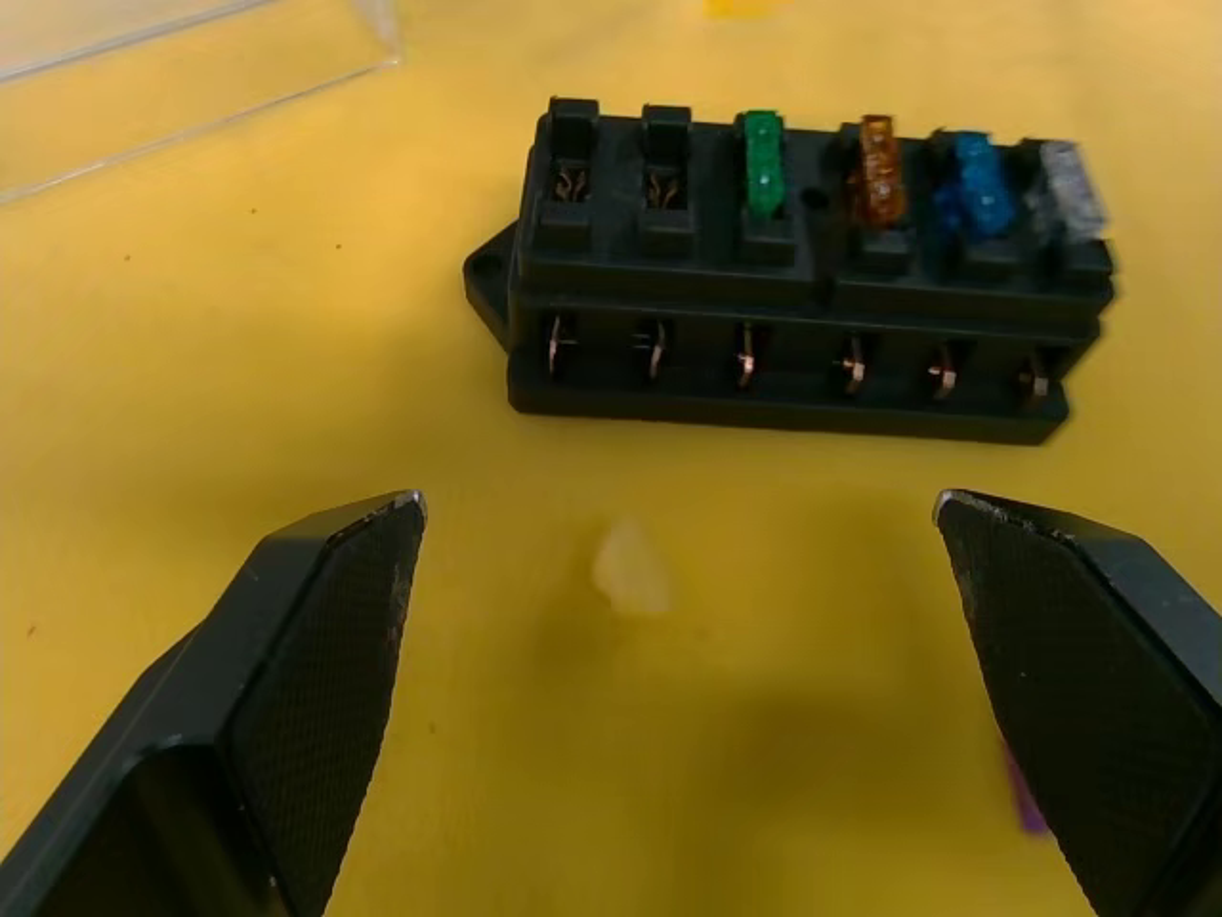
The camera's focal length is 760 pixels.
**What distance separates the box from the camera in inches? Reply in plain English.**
Along the camera's viewing axis, the box is 4.3 in out.

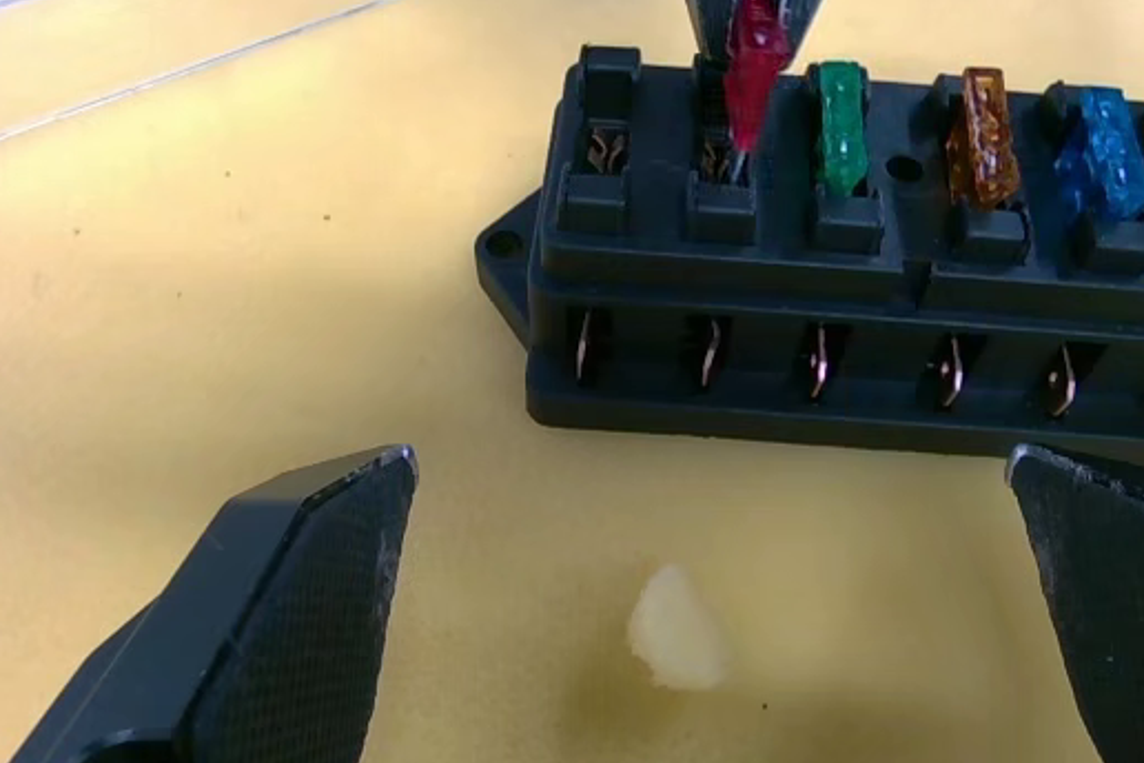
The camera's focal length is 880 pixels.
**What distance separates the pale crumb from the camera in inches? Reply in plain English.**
Along the camera's viewing axis, the pale crumb is 4.4 in out.

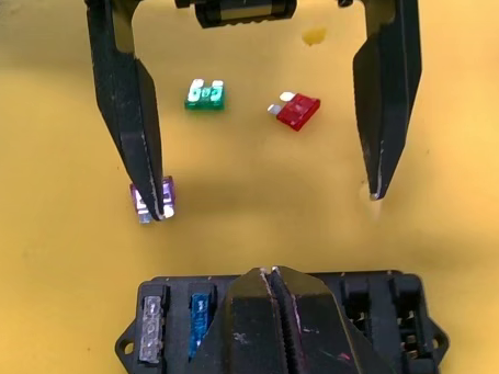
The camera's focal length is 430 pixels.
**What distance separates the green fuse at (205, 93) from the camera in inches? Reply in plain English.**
Along the camera's viewing axis, the green fuse at (205, 93) is 8.0 in out.

